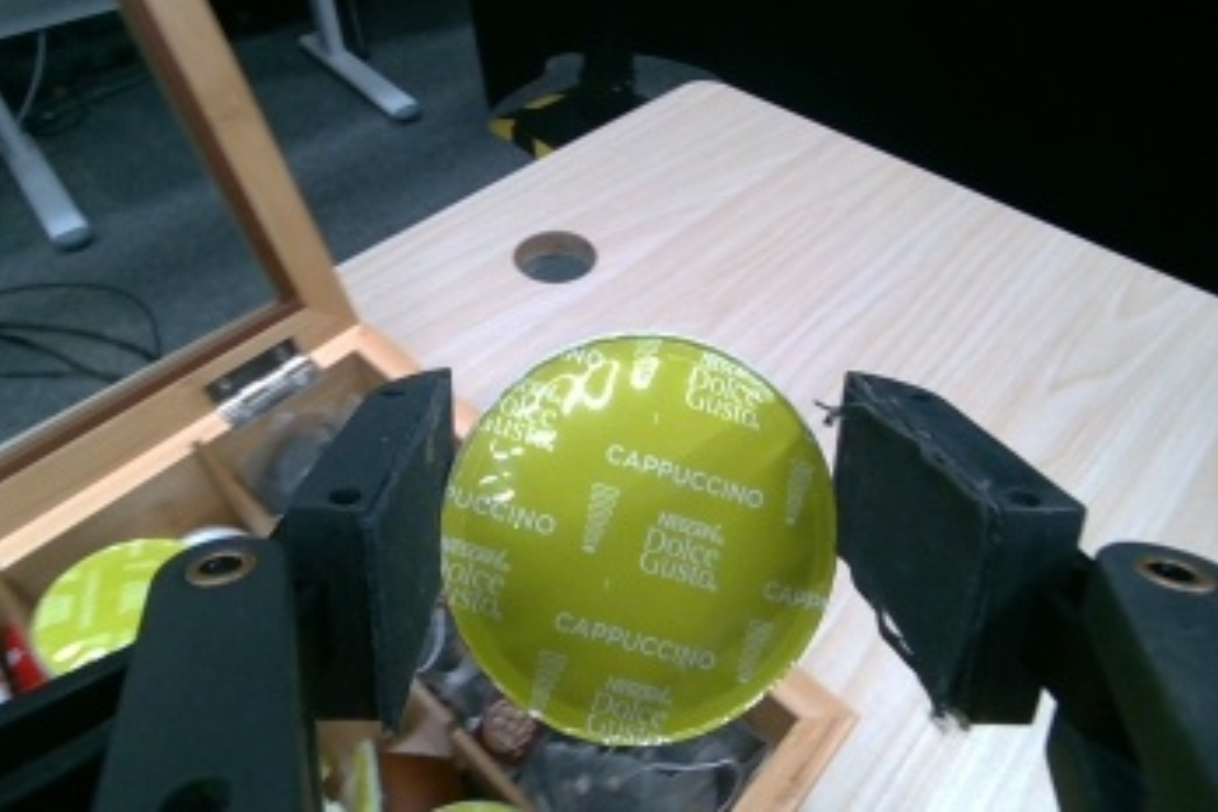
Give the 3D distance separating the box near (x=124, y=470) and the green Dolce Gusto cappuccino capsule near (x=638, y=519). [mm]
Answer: 245 mm
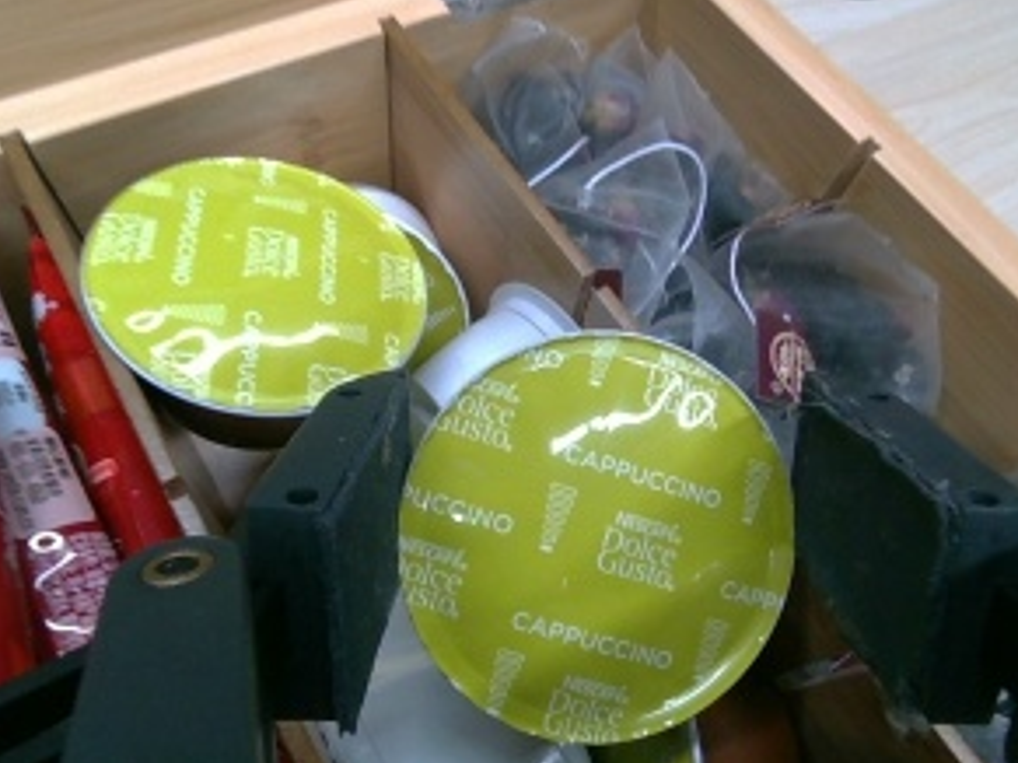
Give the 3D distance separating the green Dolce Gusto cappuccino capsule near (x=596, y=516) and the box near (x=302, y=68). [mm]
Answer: 110 mm
